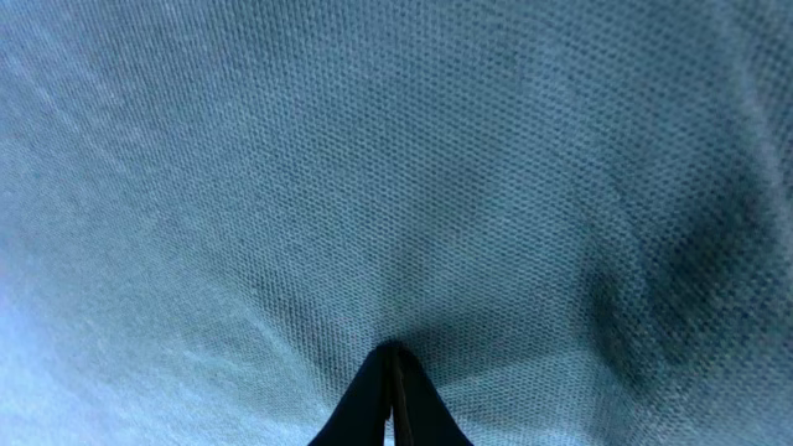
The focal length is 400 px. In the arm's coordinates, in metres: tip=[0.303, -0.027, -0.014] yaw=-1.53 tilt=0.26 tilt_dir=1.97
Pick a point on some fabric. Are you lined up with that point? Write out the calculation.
Fabric: at (475, 179)
Spot straight below the gripper: (395, 359)
Offset right in the image ≈ 0.015 m
Offset up in the image ≈ 0.048 m
Image right, in the arm's axes = (cos(yaw), sin(yaw)) = (cos(-1.53), sin(-1.53)) = (0.041, -0.999)
Image up, in the arm's axes = (-sin(yaw), cos(yaw)) = (0.999, 0.041)
Move = offset right * image right + offset up * image up = 0.015 * (0.041, -0.999) + 0.048 * (0.999, 0.041) = (0.049, -0.013) m
Goal = tip + move = (0.303, -0.027) + (0.049, -0.013) = (0.352, -0.040) m
Length of the move = sqrt(0.049^2 + (-0.013)^2) = 0.051 m
Lined up (within 0.02 m)? 0.051 >= 0.02, so no
